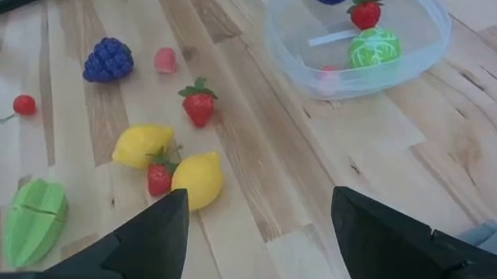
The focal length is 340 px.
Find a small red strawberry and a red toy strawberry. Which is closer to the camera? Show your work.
Small red strawberry: pixel (161, 166), depth ~ 31.2 cm
Red toy strawberry: pixel (198, 101), depth ~ 35.2 cm
Depths: 31.2 < 35.2
Answer: small red strawberry
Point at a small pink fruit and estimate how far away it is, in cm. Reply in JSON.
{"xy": [166, 55], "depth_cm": 41.4}
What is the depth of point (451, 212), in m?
0.272
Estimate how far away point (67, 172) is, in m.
0.366
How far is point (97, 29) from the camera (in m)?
0.508
